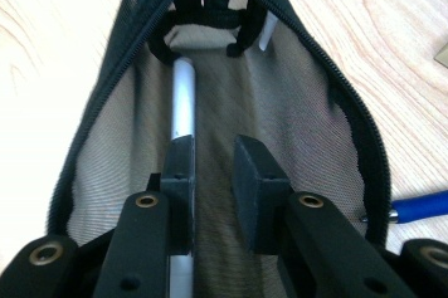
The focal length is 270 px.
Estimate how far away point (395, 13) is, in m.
0.176
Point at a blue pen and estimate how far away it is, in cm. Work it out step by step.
Location: (422, 205)
Edge pixels: (419, 196), (423, 217)
Size in the image = sqrt((423 - 419)^2 + (217 - 196)^2) = 21 px
Physical size: about 1.0 cm
Depth = focal length * physical size / size in the image = 270 * 1.0 / 21 = 12.9 cm
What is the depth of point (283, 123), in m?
0.160
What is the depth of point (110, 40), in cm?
10.8
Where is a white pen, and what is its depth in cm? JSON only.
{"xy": [184, 96], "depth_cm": 15.2}
